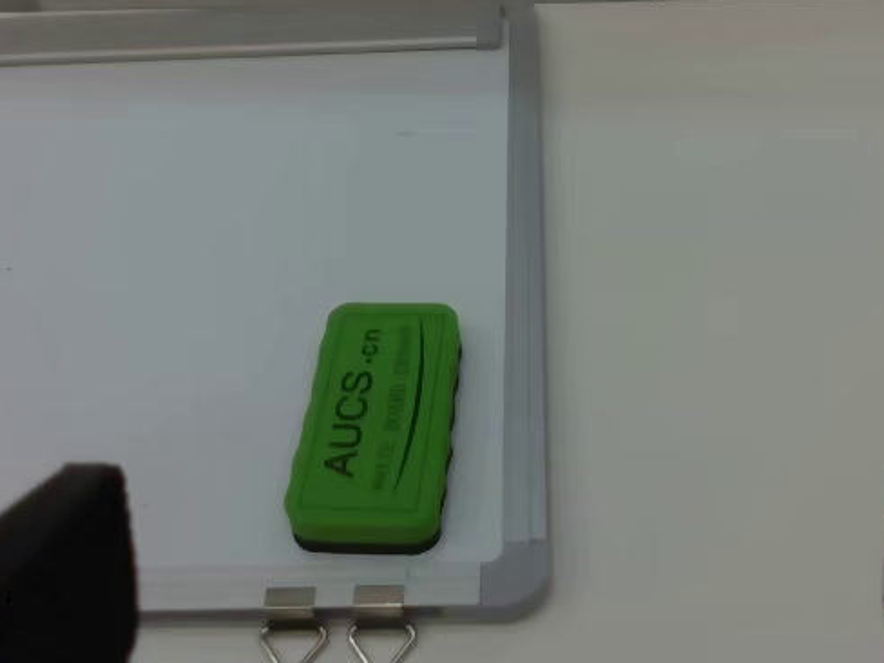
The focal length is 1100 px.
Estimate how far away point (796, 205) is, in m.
0.53
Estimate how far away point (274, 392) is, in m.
0.47
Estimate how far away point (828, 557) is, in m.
0.41
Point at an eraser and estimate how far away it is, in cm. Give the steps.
Position in the image: (377, 421)
Opposite edges: (306, 418), (451, 436)
Apparent size = sqrt((451 - 306)^2 + (436 - 418)^2) = 146 px
Actual size: about 5.7 cm
Distance from the camera = focal length * actual size / apparent size = 1100 * 5.7 / 146 = 42.9 cm
